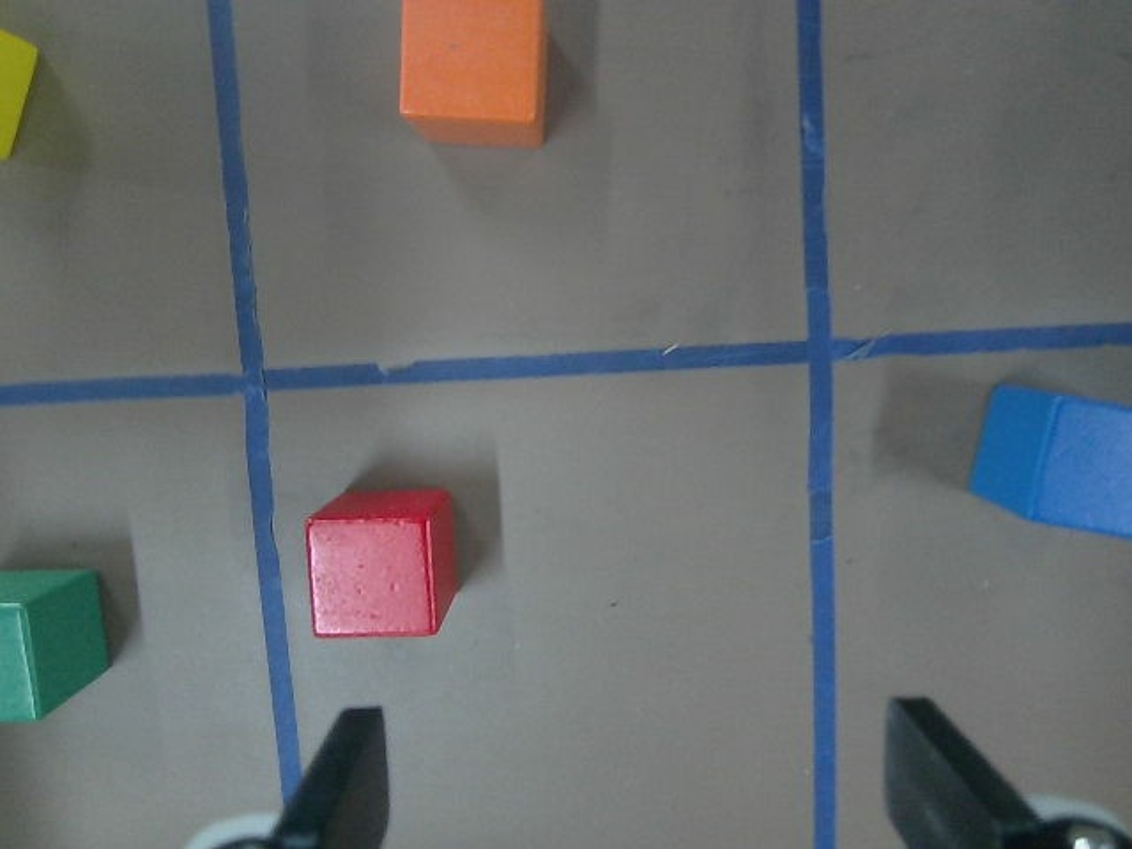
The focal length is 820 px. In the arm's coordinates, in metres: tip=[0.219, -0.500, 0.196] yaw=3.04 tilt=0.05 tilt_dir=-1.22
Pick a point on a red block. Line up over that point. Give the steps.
Red block: at (379, 547)
Spot straight below the gripper: (607, 522)
Offset right in the image ~ -0.089 m
Offset up in the image ~ 0.002 m
Image right, in the arm's axes = (cos(yaw), sin(yaw)) = (cos(3.04), sin(3.04)) = (-0.995, 0.101)
Image up, in the arm's axes = (-sin(yaw), cos(yaw)) = (-0.101, -0.995)
Move = offset right * image right + offset up * image up = -0.089 * (-0.995, 0.101) + 0.002 * (-0.101, -0.995) = (0.088, -0.011) m
New position = tip + move = (0.219, -0.500) + (0.088, -0.011) = (0.307, -0.511) m
Distance to move = sqrt(0.088**2 + (-0.011)**2) = 0.089 m
Lined up already (within 0.02 m)? 0.089 >= 0.02, so no
